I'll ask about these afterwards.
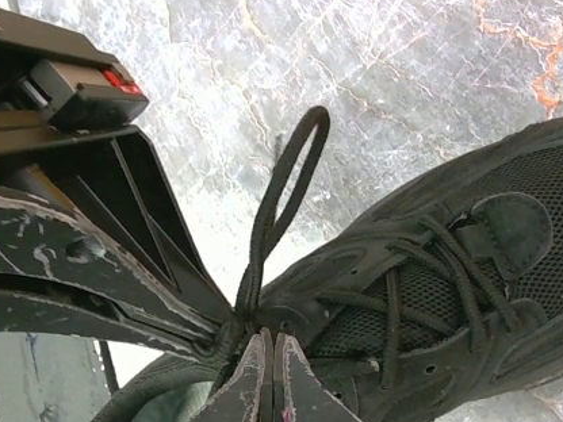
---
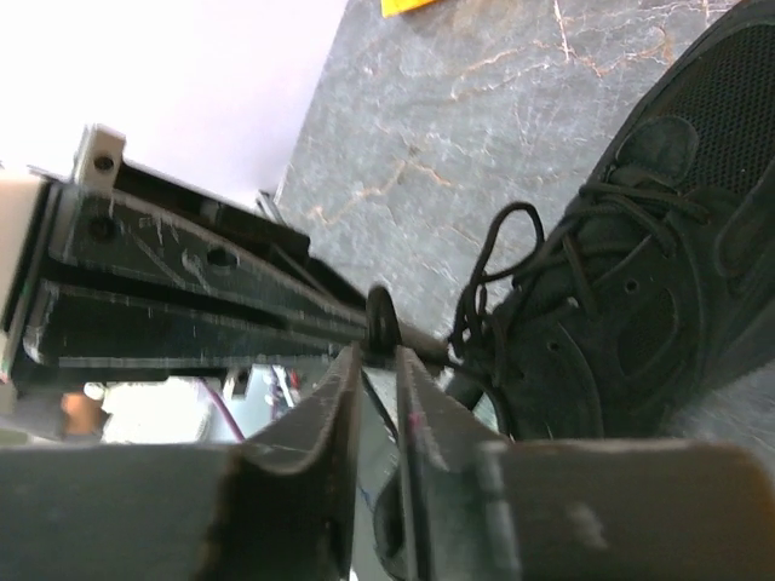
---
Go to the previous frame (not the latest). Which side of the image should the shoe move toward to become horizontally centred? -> left
